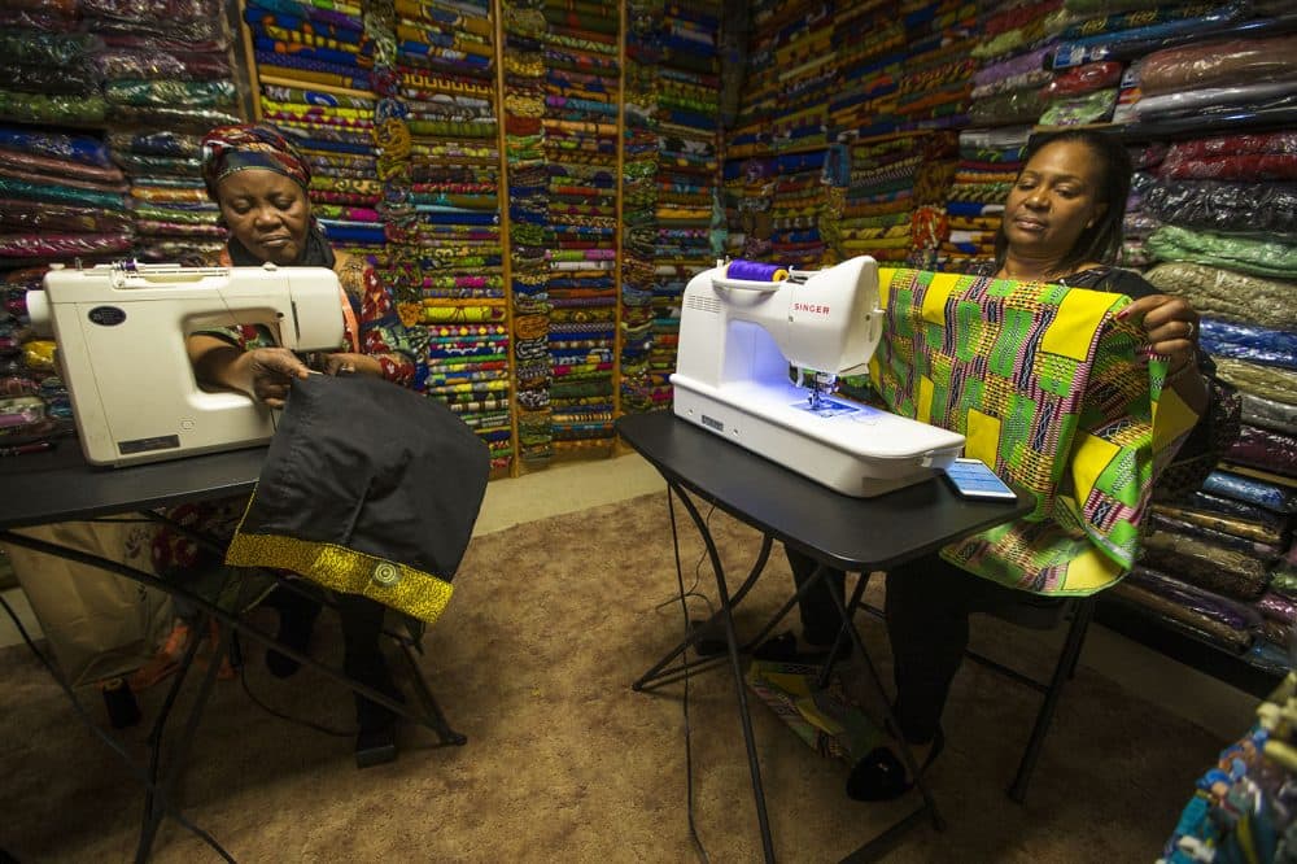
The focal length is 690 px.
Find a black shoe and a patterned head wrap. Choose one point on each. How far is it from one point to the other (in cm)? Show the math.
Black shoe: pixel (887, 773), depth ≈ 131.7 cm
Patterned head wrap: pixel (250, 155), depth ≈ 127.4 cm
Offset across the image ≈ 166.5 cm
Depth offset = 131.7 − 127.4 = 4.3 cm
Total distance = √(offset across the image² + depth offset²) = √(166.5² + 4.3²) = 166.6 cm
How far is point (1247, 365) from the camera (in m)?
1.487
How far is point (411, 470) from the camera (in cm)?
108.8
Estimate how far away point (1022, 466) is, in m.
1.134
